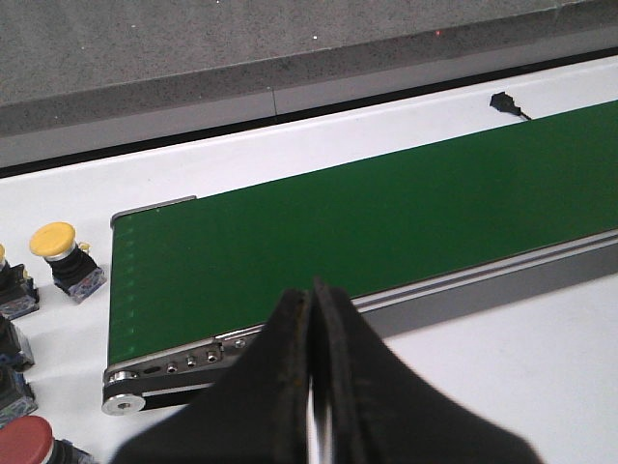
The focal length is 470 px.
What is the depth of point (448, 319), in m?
0.415
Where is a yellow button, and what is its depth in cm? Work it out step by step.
Position in the image: (54, 237)
Edges: (30, 239), (73, 239)
Apparent span = 73 - 30 = 43 px
Actual span: about 3.7 cm
Distance = focal length * actual span / apparent span = 470 * 3.7 / 43 = 40.4 cm
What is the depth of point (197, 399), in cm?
7.0
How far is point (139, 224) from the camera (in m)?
0.425
